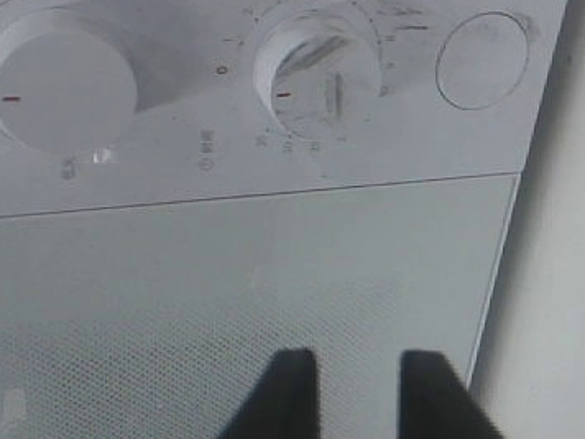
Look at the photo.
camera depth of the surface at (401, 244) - 0.314 m
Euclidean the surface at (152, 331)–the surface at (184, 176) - 0.063 m
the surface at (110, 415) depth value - 0.313 m
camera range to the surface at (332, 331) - 0.327 m
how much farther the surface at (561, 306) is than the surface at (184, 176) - 0.059 m
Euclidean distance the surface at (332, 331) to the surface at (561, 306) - 0.094 m
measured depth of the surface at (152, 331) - 0.299 m
